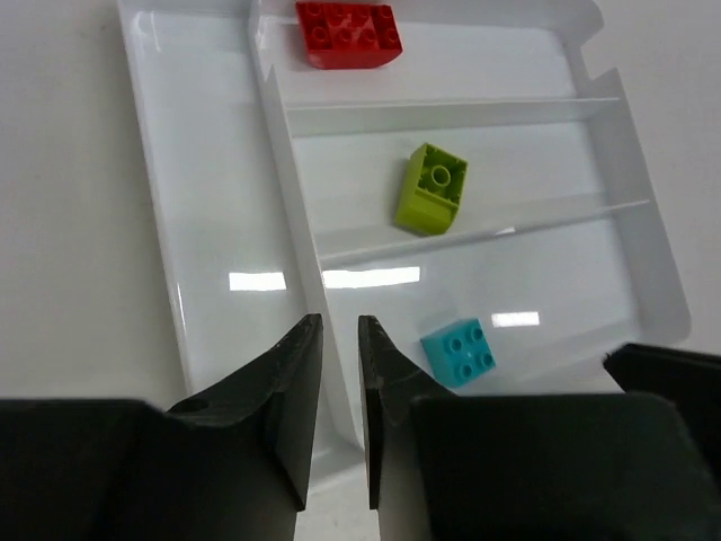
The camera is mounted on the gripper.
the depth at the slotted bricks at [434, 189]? 26.7 cm
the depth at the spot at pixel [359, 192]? 26.9 cm
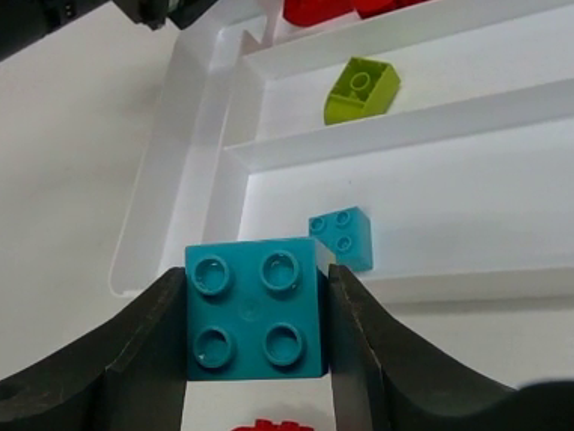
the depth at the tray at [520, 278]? 27.2 cm
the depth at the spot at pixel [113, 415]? 7.7 cm
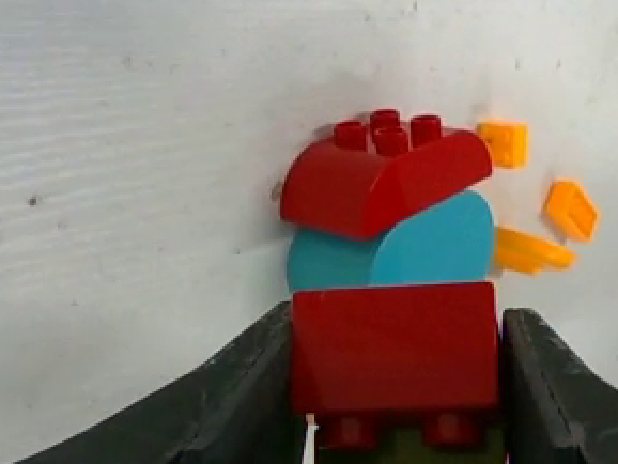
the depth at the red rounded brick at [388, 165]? 22.5 cm
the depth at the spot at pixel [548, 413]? 9.1 cm
